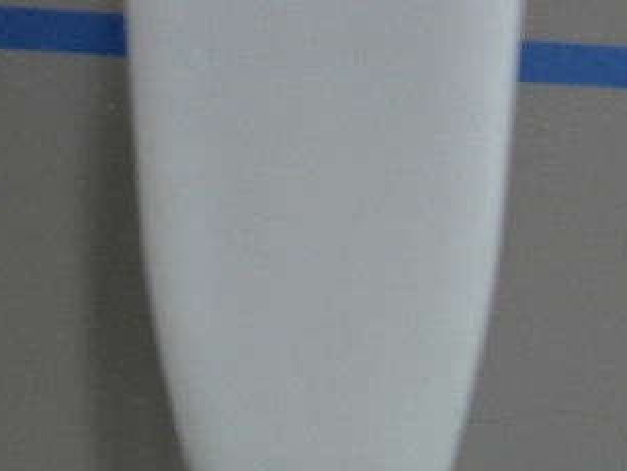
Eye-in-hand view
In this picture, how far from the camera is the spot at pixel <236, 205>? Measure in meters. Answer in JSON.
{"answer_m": 0.155}
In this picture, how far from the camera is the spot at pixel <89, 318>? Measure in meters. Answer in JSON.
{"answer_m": 0.242}
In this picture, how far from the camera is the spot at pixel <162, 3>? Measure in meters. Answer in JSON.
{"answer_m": 0.157}
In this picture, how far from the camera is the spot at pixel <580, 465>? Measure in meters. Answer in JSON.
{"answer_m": 0.260}
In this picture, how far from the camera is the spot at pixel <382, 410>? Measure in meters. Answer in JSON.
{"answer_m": 0.163}
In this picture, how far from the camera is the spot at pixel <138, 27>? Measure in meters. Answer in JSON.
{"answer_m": 0.162}
